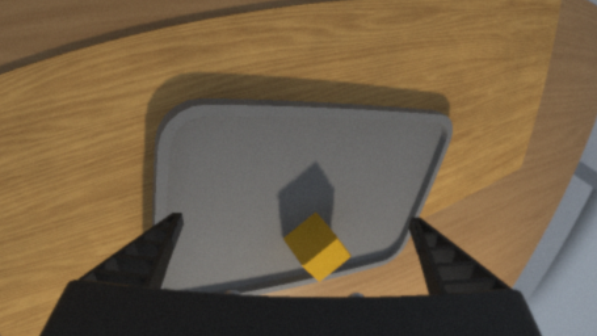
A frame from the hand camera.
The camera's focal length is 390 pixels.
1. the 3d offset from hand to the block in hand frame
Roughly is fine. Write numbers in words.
Right: two centimetres; down: ten centimetres; forward: nine centimetres
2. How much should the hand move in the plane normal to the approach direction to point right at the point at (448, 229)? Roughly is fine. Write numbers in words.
Right: nineteen centimetres; down: twenty centimetres
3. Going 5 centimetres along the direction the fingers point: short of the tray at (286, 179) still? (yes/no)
Yes
